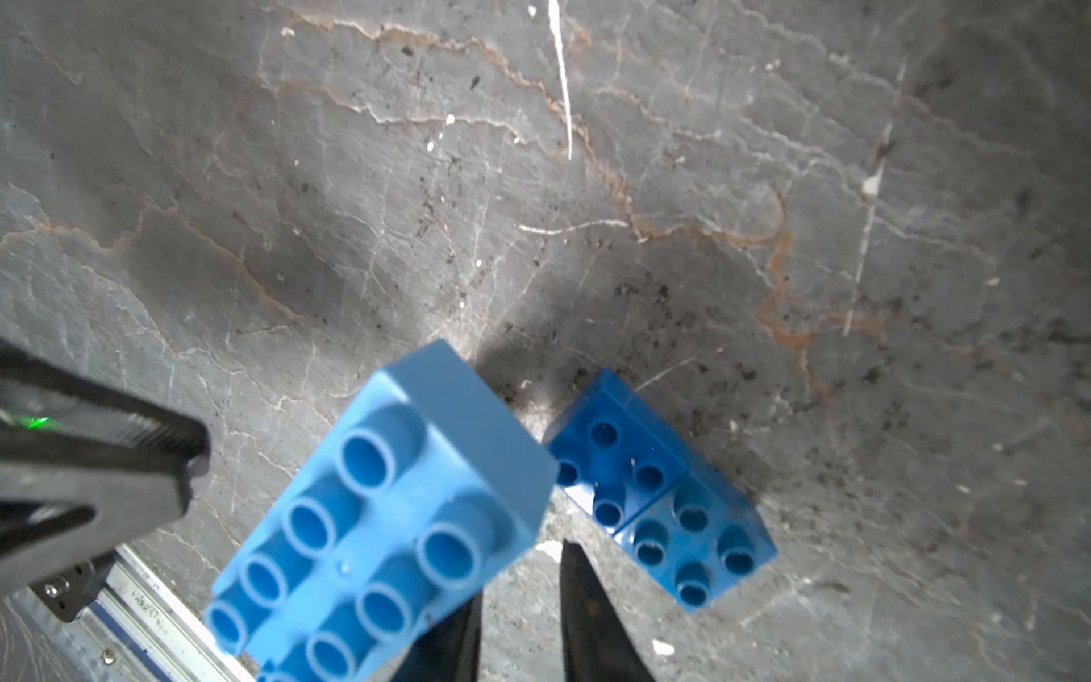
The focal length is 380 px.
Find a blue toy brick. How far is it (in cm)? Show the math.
Location: (426, 446)
Edge pixels: (306, 463), (444, 616)
Apparent size = √((444 - 306)² + (616 - 463)²) = 206 px
True size ≈ 3.5 cm
Depth = focal length · true size / apparent size = 380 · 3.5 / 206 = 6.5 cm
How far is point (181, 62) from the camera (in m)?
0.14
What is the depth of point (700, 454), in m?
0.12
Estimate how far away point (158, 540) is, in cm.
20.6
